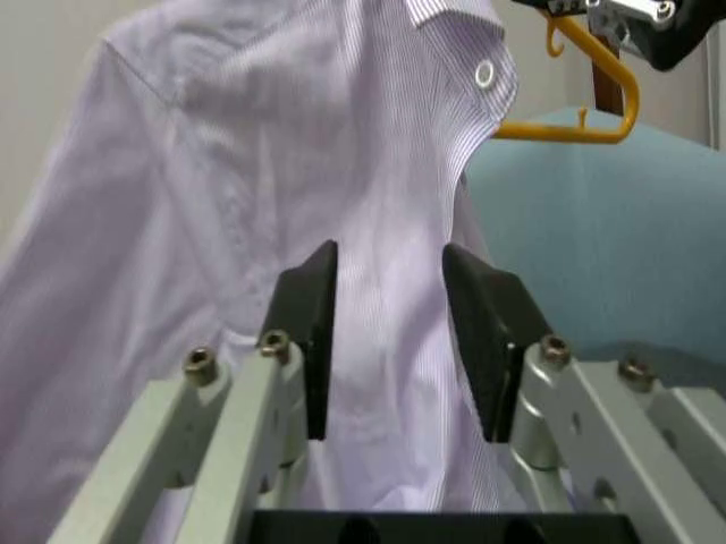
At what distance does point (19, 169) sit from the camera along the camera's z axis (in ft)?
1.833

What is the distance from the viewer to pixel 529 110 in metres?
0.813

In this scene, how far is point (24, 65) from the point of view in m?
0.547

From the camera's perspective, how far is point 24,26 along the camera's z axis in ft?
1.772

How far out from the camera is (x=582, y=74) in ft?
2.754

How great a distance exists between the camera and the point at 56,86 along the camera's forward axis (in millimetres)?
564

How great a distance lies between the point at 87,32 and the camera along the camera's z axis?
22.26 inches

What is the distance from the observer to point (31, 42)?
54.6 cm

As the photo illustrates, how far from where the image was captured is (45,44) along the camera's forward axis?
552 mm
